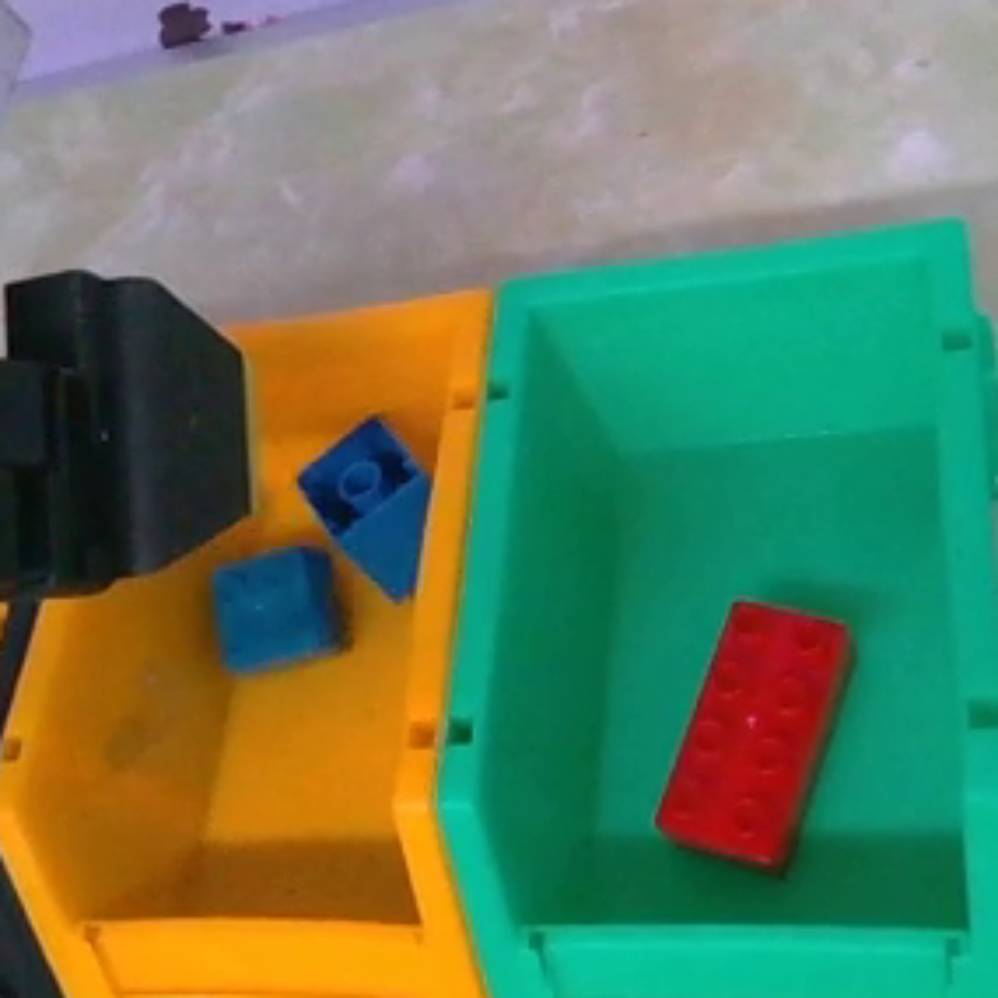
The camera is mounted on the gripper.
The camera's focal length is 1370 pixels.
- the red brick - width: 3.3 centimeters
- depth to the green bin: 29.9 centimeters
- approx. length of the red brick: 6.5 centimeters
